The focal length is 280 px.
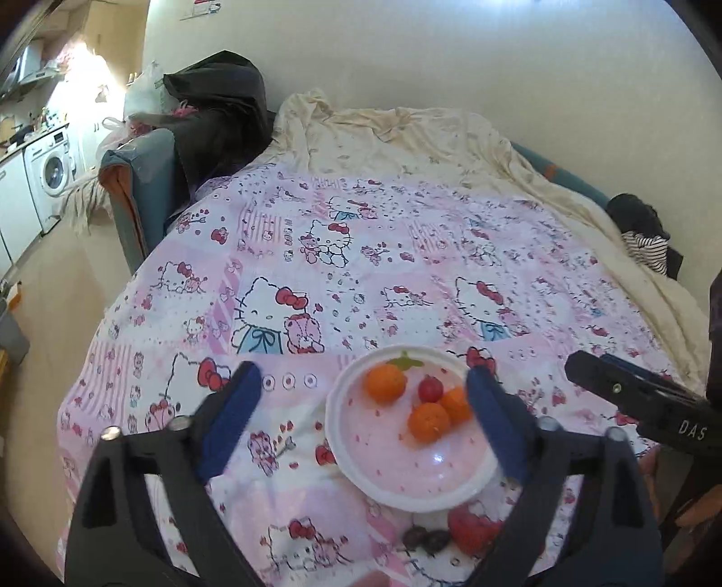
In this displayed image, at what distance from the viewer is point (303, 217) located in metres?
0.524

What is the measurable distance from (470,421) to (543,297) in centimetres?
31.8

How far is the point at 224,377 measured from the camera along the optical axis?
24.7 cm

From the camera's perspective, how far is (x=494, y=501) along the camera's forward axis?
20.3 cm

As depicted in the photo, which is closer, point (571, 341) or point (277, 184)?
point (571, 341)

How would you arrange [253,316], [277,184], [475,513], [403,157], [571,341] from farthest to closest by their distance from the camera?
[403,157], [277,184], [571,341], [253,316], [475,513]

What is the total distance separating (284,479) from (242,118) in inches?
43.03

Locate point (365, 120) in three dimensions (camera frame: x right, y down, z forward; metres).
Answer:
(0.012, -0.813, 1.162)

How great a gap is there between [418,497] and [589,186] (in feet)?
4.048

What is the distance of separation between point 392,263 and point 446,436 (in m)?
0.293

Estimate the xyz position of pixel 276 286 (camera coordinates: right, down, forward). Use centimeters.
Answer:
(-12.0, -0.5, 37.5)

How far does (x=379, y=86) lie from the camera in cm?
118.2

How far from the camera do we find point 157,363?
0.229 metres

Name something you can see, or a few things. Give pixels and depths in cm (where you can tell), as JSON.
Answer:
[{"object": "cream sheet", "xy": [406, 144], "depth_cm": 116.8}, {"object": "washing machine", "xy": [52, 167]}]

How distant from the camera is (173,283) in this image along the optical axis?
0.302m

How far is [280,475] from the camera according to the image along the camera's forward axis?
0.673 ft

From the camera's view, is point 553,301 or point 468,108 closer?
point 553,301

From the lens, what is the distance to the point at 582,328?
40.2 centimetres
